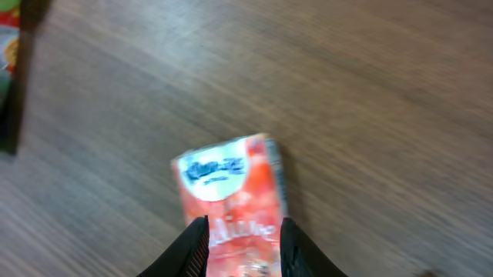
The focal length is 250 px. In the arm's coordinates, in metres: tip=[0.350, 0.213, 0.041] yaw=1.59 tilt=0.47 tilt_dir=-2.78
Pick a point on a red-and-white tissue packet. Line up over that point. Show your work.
Red-and-white tissue packet: pixel (232, 193)
Going straight down, the gripper lands at: (251, 213)
Offset right in the picture ≈ -0.009 m
Offset up in the picture ≈ 0.009 m
Picture right, in the arm's axes = (cos(yaw), sin(yaw)) = (cos(1.59), sin(1.59)) = (-0.019, 1.000)
Picture up, in the arm's axes = (-sin(yaw), cos(yaw)) = (-1.000, -0.019)
Move = offset right * picture right + offset up * picture up = -0.009 * (-0.019, 1.000) + 0.009 * (-1.000, -0.019) = (-0.009, -0.009) m
Goal = tip + move = (0.350, 0.213) + (-0.009, -0.009) = (0.341, 0.204) m
Distance to move = sqrt((-0.009)^2 + (-0.009)^2) = 0.013 m
Lined up before the move (within 0.02 m)? 0.013 < 0.02, so yes
